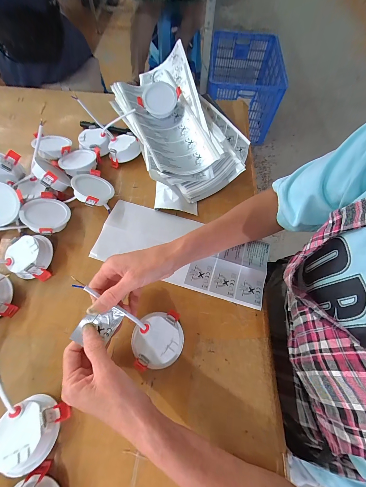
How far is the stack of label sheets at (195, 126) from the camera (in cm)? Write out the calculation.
Opposite edges: (142, 73), (221, 189)
Real size ≈ 30.1 cm
Size in the image = √((221 - 142)² + (189 - 73)²) = 140 px
Focal length ≈ 210 px
Depth = focal length · real size / size in the image = 210 · 30.1 / 140 = 45.1 cm
